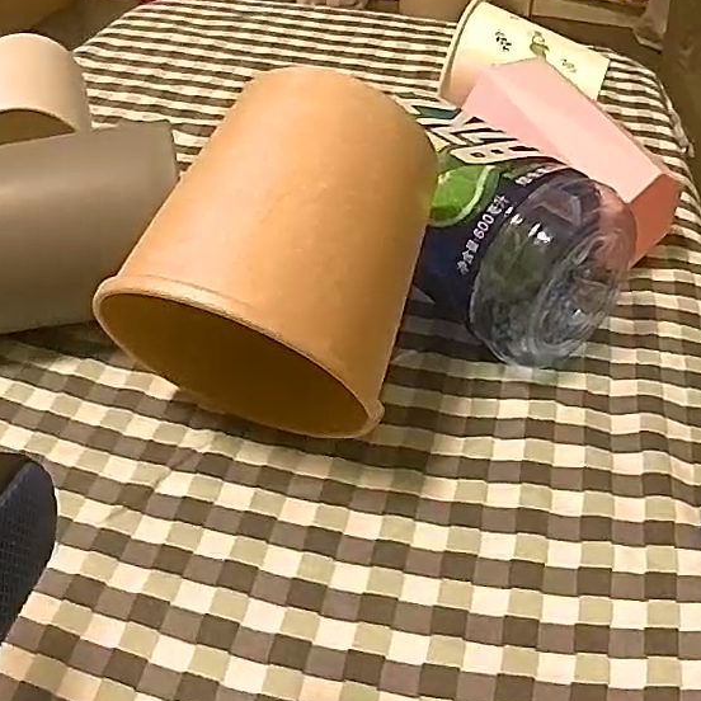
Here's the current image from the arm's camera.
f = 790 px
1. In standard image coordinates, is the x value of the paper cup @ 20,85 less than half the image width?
yes
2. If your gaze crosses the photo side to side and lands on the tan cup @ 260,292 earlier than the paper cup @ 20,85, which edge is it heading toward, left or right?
left
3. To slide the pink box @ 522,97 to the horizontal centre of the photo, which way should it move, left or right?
left
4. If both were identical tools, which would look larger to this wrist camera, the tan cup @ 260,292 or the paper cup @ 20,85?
the tan cup
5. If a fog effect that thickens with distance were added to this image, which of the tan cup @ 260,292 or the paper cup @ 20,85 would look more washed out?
the paper cup
